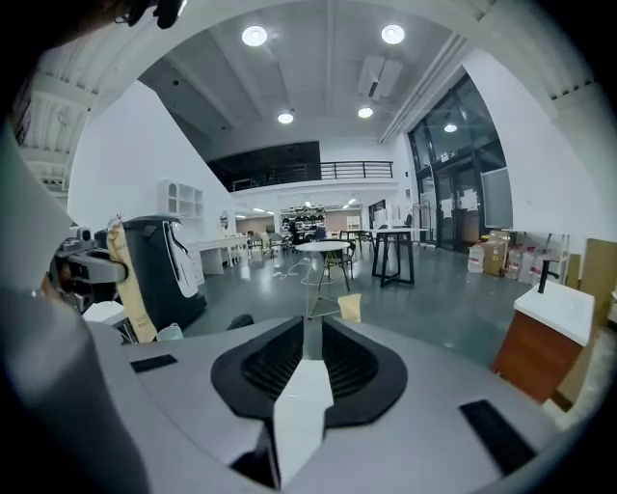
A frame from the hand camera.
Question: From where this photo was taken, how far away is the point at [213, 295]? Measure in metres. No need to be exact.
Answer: Approximately 1.80 metres.

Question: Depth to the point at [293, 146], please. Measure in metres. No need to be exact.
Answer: The depth is 6.19 metres.

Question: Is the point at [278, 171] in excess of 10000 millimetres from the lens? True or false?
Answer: False

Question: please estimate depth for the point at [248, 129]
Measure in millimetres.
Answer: The point at [248, 129] sits about 5599 millimetres away.

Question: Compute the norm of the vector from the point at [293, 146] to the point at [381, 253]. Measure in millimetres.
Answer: They're about 6200 millimetres apart.

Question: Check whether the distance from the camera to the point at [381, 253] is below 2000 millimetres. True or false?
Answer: False

